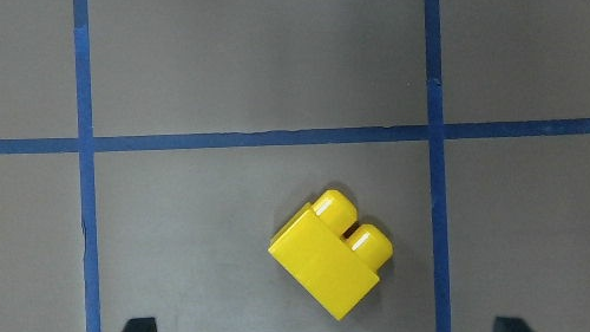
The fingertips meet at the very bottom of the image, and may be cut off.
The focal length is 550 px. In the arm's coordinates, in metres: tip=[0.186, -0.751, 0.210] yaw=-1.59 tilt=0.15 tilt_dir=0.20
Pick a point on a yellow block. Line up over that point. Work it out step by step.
Yellow block: pixel (334, 266)
Spot straight below the gripper: (318, 231)
Gap right in the picture ~ 0.009 m
Gap up in the picture ~ -0.022 m
Picture right, in the arm's axes = (cos(yaw), sin(yaw)) = (cos(-1.59), sin(-1.59)) = (-0.019, -1.000)
Picture up, in the arm's axes = (-sin(yaw), cos(yaw)) = (1.000, -0.019)
Move = gap right * picture right + gap up * picture up = 0.009 * (-0.019, -1.000) + (-0.022) * (1.000, -0.019) = (-0.022, -0.009) m
Goal = tip + move = (0.186, -0.751) + (-0.022, -0.009) = (0.164, -0.760) m
Length of the move = sqrt((-0.022)**2 + (-0.009)**2) = 0.024 m
Lined up to begin with (within 0.02 m)? 0.024 >= 0.02, so no
